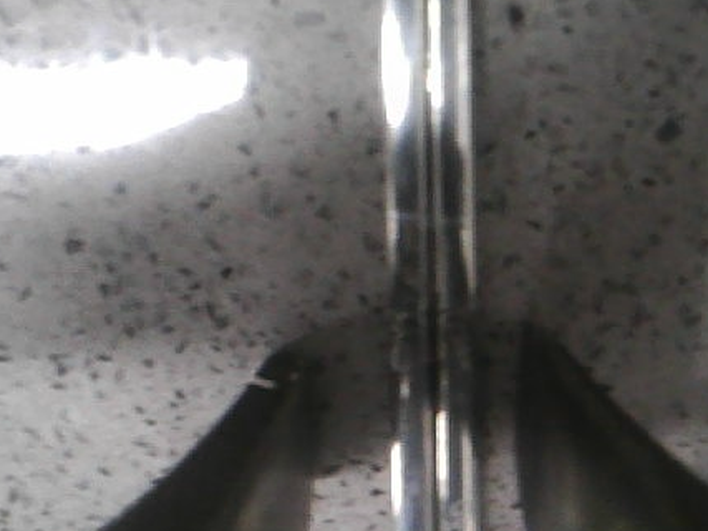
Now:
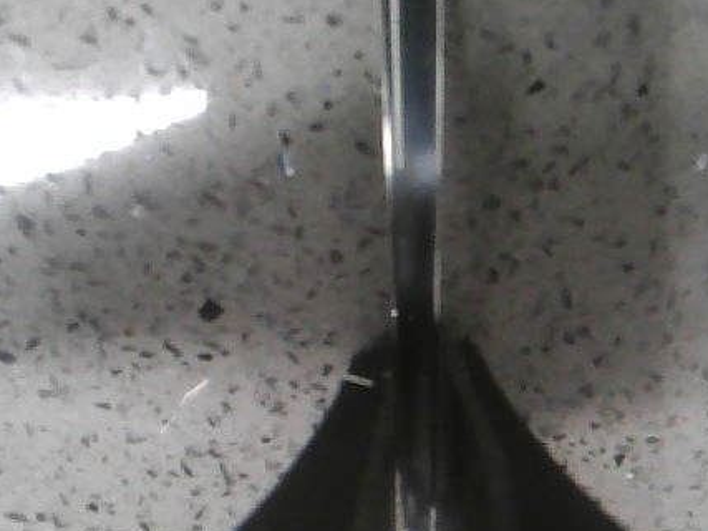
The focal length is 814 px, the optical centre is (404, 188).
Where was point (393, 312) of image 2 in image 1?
moved
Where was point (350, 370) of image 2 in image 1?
on the gripper
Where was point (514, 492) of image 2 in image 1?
on the gripper
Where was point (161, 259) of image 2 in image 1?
[638, 68]
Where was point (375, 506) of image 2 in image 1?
on the gripper
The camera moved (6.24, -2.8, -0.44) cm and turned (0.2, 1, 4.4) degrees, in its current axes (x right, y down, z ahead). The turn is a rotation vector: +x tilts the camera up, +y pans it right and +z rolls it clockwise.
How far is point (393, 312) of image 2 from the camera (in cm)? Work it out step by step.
In image 1: it moved, so can't triangulate
Estimated depth ≈ 12.2 cm
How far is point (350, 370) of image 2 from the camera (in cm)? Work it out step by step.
In image 1: it moves with the camera, so can't triangulate
Estimated depth ≈ 12.5 cm
